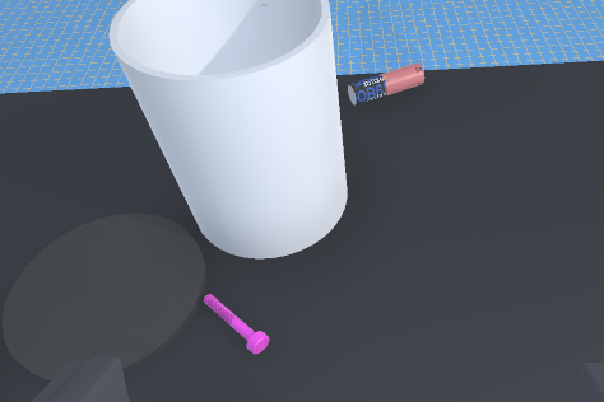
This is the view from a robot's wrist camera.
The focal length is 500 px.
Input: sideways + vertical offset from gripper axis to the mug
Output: Left by 4.2cm, up by 5.1cm.
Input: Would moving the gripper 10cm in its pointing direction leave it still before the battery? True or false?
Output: True.
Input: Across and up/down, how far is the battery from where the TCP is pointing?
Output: Right by 0.9cm, up by 5.1cm.
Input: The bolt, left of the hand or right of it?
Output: Left.
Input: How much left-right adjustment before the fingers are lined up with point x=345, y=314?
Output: Left by 0.9cm.
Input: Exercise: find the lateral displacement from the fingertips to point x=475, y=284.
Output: Right by 5.3cm.
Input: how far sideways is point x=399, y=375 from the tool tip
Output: Right by 1.5cm.
